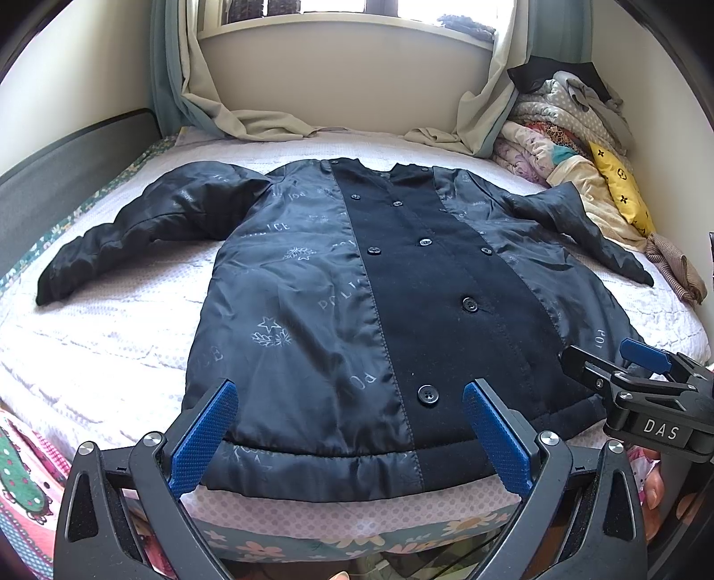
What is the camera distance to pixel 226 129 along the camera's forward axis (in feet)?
2.40

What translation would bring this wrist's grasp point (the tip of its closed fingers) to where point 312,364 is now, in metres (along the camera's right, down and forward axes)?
(-0.023, 0.005, 0.045)

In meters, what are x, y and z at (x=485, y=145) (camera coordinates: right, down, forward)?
(0.500, -0.576, 0.794)

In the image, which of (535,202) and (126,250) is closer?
(126,250)

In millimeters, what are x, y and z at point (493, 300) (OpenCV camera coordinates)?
(137, -2, 234)

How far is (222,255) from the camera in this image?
243mm

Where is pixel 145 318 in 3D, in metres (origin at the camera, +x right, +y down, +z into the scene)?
(-0.202, 0.015, 0.219)

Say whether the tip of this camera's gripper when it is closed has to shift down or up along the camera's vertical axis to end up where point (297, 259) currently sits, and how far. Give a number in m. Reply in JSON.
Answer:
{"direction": "up", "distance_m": 0.075}

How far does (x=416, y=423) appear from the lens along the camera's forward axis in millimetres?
157

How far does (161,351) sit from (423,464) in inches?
8.70

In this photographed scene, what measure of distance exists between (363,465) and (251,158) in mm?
756

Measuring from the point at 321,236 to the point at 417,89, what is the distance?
988 millimetres

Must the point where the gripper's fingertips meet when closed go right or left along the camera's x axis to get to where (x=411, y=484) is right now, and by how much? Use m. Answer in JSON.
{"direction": "right", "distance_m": 0.037}

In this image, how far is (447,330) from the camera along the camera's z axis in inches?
8.21

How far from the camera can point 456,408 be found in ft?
0.54

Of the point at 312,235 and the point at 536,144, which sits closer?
the point at 312,235

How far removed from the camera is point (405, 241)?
326 mm

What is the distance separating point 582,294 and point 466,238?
0.565 feet

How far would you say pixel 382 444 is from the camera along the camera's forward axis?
0.482 feet

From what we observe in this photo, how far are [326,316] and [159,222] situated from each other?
0.23 meters

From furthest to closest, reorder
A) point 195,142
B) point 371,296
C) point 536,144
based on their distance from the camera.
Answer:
point 195,142 → point 536,144 → point 371,296

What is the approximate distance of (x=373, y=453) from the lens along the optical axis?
143mm

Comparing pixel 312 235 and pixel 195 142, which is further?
pixel 195 142

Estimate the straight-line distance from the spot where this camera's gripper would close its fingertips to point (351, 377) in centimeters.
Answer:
4.7

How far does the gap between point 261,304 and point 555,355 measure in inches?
9.74

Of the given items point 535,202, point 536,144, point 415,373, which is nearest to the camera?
point 415,373

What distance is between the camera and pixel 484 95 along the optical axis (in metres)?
0.72
